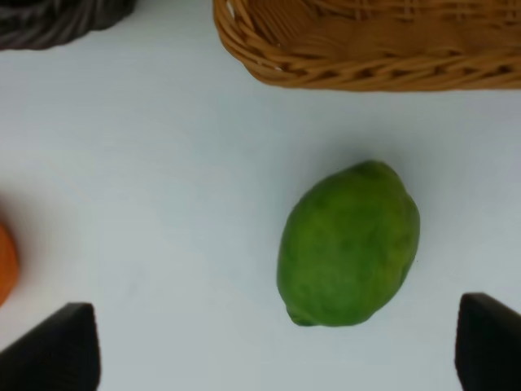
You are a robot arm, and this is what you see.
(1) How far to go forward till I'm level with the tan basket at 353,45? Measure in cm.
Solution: 14.4 cm.
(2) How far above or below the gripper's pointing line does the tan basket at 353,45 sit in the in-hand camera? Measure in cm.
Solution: Up by 5.2 cm.
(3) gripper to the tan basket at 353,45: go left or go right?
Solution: Right.
